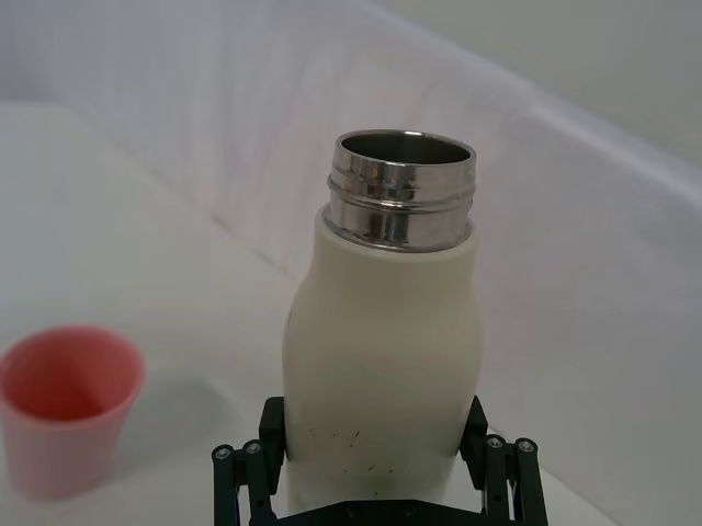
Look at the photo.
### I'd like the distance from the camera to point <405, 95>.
39.1 centimetres.

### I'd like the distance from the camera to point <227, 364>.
38.1 centimetres.

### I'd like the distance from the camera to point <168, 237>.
49.5 centimetres.

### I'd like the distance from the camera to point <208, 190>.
54.8 centimetres.

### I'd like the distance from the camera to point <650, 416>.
37.4 centimetres.

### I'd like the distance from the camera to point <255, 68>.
45.7 centimetres.

